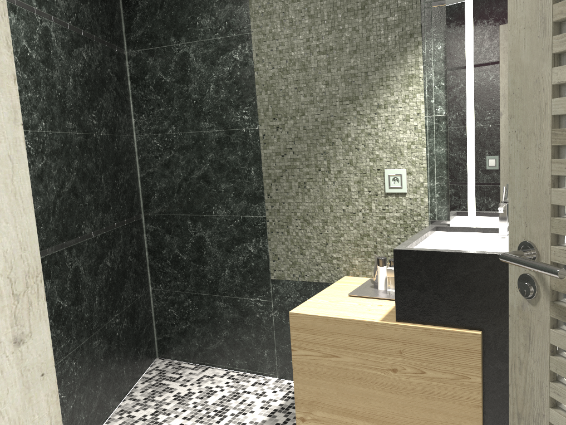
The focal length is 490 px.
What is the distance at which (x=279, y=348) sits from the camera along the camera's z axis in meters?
3.20

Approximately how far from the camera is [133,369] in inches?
132

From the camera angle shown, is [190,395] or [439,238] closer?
[439,238]

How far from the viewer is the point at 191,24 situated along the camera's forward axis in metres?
3.18

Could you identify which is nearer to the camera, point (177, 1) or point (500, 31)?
point (500, 31)

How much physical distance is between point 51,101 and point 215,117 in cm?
93

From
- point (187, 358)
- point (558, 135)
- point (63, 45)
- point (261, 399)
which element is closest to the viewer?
point (558, 135)

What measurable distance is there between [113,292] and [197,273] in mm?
546

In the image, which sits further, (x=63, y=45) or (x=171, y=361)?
(x=171, y=361)

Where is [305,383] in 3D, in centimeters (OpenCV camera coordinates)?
(11, 82, 234)

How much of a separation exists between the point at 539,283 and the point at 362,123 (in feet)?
5.69

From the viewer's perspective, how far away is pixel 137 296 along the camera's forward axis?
349 cm

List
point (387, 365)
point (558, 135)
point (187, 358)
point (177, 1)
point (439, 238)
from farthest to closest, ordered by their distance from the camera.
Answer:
point (187, 358)
point (177, 1)
point (439, 238)
point (387, 365)
point (558, 135)

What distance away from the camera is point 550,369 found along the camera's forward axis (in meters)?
1.07

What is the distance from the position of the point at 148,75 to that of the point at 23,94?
1.17 m

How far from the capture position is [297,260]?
119 inches

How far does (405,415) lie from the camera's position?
209 cm

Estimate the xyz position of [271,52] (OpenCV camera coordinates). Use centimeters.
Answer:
(-6, -94, 291)

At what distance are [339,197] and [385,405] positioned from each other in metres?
1.17

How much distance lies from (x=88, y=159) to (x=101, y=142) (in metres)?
0.20

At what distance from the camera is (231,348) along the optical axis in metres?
3.41

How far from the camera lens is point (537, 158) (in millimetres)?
1042

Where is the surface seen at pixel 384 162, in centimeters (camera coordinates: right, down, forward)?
(56, -28, 263)
